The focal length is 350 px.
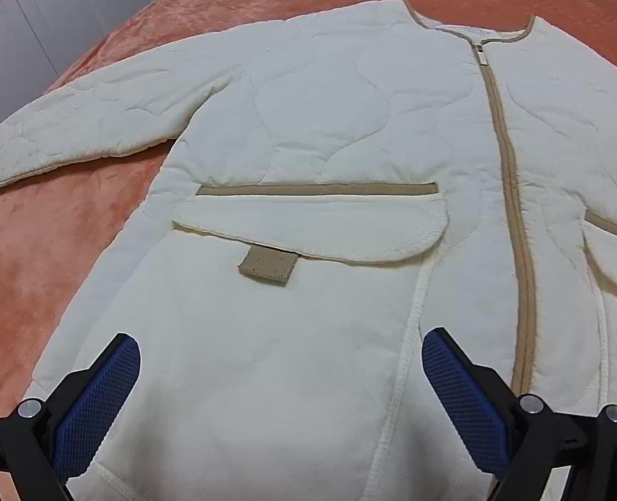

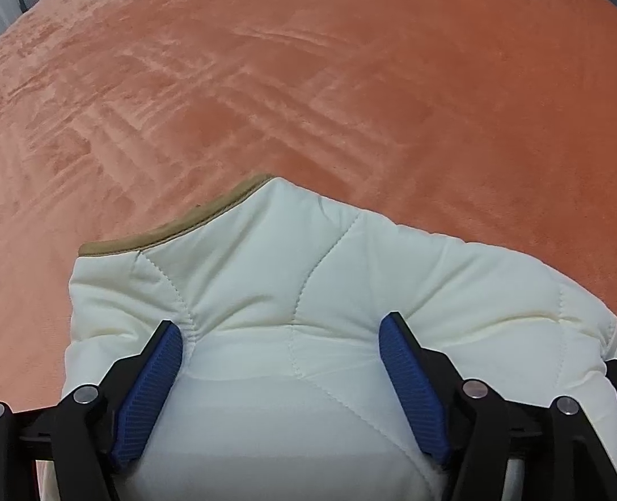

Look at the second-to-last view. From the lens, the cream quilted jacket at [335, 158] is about 0.23 m away.
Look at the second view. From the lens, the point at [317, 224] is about 0.14 m away.
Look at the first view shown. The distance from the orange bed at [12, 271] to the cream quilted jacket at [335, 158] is 0.28 m.
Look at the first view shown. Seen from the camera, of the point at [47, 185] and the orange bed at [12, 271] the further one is the point at [47, 185].
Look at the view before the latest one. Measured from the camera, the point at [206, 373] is 0.15 m away.
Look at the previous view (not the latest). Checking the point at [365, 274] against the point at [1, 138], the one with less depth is the point at [365, 274].
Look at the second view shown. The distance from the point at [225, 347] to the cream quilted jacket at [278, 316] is 0.02 m.
